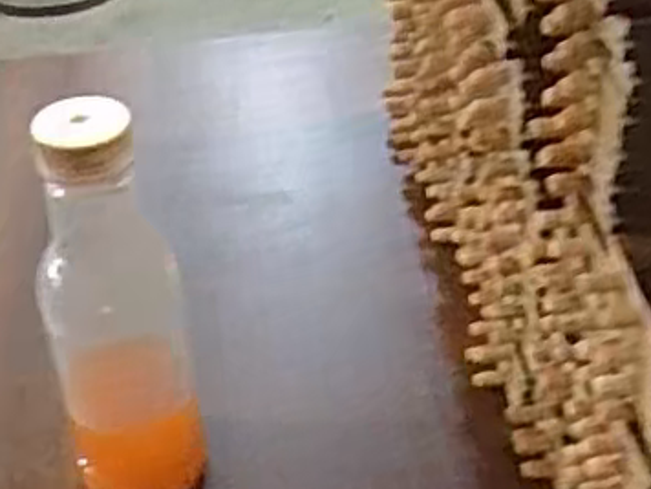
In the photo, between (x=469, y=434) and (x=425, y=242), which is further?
(x=425, y=242)

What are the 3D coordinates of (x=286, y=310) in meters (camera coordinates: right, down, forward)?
(-0.024, 0.040, 0.662)

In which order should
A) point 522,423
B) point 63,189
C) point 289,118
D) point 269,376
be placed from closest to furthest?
point 63,189
point 522,423
point 269,376
point 289,118

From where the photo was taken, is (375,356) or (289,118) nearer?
(375,356)

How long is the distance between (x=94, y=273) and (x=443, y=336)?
0.722 ft

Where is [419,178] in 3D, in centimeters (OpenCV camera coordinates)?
(6.1, -4.3, 71.3)

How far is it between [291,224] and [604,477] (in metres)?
0.317

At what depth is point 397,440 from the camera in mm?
579

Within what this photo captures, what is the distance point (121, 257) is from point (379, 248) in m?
0.239

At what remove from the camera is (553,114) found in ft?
1.428

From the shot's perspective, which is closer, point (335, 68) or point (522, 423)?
point (522, 423)

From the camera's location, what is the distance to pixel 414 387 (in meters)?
0.604

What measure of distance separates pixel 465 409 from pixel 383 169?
0.702 ft

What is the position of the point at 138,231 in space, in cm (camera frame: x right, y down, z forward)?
(-8.2, -0.6, 47.9)

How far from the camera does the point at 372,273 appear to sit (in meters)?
0.675

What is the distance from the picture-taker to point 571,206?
46.0 centimetres

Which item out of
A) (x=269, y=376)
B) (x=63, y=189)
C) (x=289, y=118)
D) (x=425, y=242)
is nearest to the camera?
(x=63, y=189)

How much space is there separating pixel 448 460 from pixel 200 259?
0.213m

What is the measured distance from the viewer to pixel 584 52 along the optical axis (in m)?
0.407

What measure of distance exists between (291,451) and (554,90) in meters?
0.245

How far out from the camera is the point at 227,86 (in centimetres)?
82.5

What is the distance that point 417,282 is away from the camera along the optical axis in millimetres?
661

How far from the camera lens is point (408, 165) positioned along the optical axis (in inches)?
28.93
